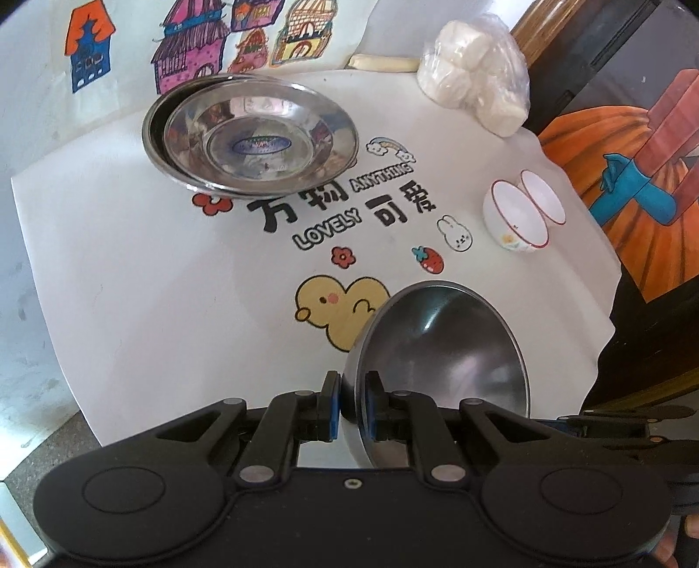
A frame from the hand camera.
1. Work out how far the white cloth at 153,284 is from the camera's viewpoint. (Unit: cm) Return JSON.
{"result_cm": 17.9}
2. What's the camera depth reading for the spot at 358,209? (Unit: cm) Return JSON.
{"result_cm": 26.9}
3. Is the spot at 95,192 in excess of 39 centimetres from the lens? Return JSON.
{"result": false}
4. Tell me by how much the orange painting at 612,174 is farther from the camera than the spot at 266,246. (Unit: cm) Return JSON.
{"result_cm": 38.8}
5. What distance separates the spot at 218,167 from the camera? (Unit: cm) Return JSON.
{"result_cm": 22.0}
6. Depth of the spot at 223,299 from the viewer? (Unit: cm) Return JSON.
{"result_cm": 19.4}
